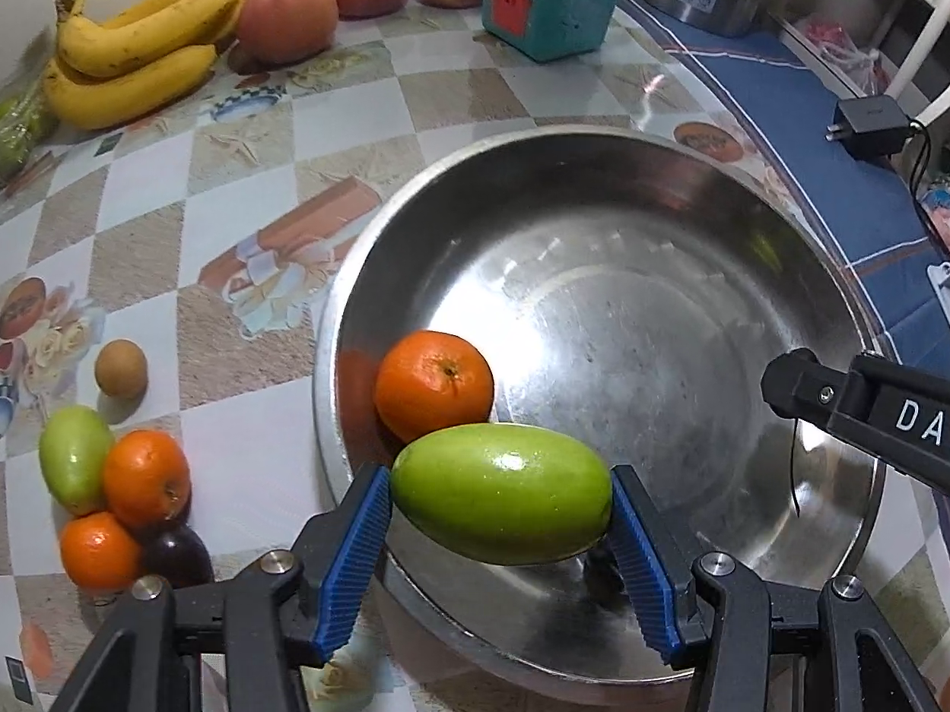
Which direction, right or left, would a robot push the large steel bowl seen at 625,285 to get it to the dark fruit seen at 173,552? left
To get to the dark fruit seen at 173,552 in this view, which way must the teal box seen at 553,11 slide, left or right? left
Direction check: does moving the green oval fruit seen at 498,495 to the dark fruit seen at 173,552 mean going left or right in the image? left
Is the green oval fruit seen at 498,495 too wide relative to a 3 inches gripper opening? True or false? False.
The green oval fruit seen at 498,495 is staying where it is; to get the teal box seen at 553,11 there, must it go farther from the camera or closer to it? closer
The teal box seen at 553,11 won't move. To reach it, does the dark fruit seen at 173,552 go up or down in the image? up
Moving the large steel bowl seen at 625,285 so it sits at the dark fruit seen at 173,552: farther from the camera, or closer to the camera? closer
